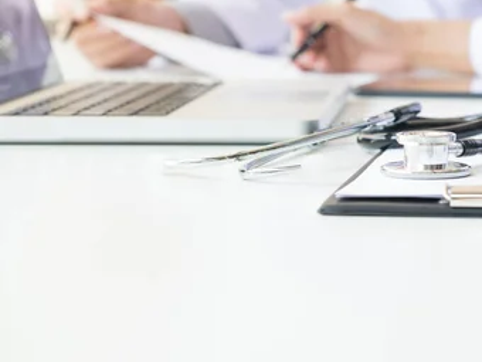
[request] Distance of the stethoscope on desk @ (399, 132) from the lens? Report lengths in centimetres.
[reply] 88.4cm
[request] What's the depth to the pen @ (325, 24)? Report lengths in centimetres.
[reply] 137.6cm
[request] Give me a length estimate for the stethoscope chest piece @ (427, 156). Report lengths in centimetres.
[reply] 4.3cm
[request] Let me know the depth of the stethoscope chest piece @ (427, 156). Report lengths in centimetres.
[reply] 79.7cm
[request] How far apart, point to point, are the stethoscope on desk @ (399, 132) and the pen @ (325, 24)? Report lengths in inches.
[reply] 19.8in
